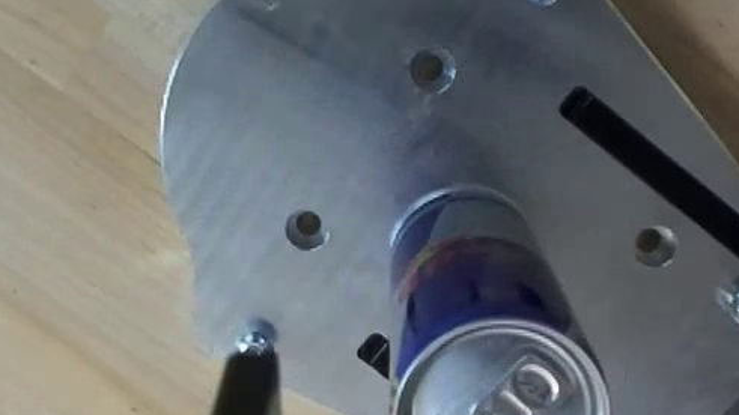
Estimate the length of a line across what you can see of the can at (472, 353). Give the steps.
Real size ~ 4.8 cm
Edges: (392, 354), (588, 353)
Apparent size = sqrt((588 - 392)**2 + (354 - 353)**2) = 196 px
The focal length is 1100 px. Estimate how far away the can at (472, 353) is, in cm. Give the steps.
Depth = focal length * real size / apparent size = 1100 * 4.8 / 196 = 26.9 cm
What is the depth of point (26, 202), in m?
0.408
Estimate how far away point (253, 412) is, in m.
0.138
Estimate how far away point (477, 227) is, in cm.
34.2
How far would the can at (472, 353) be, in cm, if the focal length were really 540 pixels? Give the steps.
Depth = focal length * real size / apparent size = 540 * 4.8 / 196 = 13.2 cm
